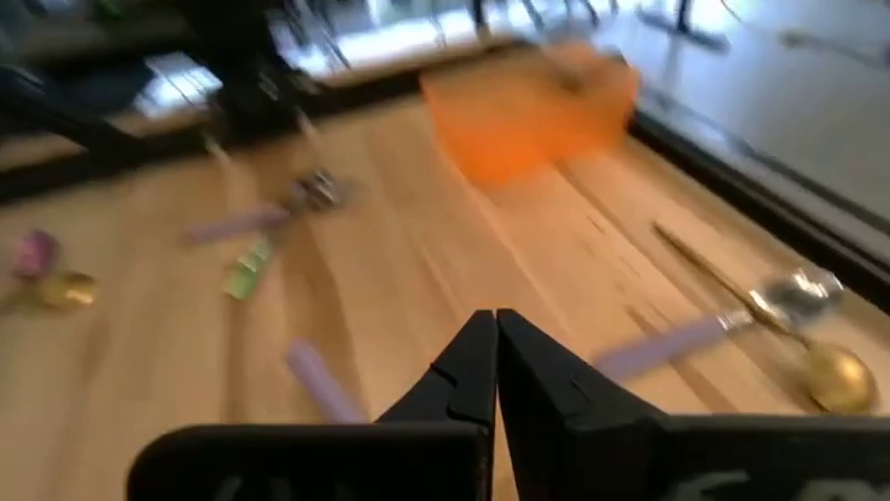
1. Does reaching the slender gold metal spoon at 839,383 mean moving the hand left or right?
That's right.
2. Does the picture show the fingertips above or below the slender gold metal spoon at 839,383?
In the picture, the fingertips are above the slender gold metal spoon at 839,383.
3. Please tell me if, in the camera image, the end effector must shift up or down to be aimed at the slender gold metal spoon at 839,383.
In the picture, down.
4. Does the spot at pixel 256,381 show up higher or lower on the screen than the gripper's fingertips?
In the camera image, the spot at pixel 256,381 appears lower than the gripper's fingertips.
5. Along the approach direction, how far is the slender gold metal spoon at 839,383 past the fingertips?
The slender gold metal spoon at 839,383 is 10.9 cm ahead.
